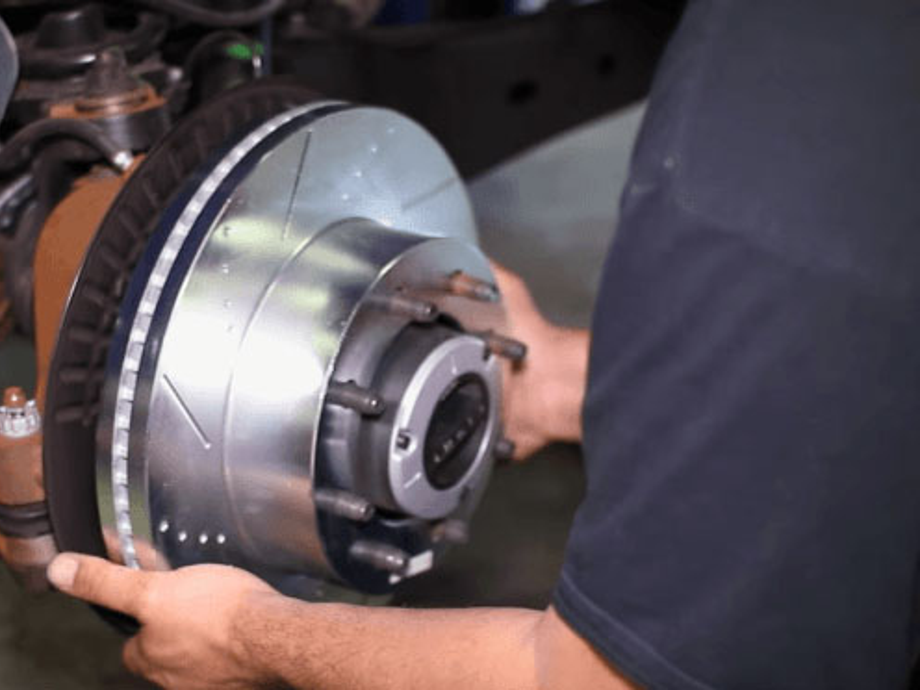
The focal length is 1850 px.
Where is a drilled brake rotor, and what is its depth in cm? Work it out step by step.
Pixel: (279, 355)
Opposite edges: (216, 559), (353, 106)
Size in pixels = sqrt((353 - 216)^2 + (559 - 106)^2) = 473 px
Actual size ≈ 31.0 cm
Depth = focal length * actual size / size in pixels = 1850 * 31.0 / 473 = 121.2 cm
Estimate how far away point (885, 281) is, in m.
0.909
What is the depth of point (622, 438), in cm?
96.6
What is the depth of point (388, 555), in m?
1.238
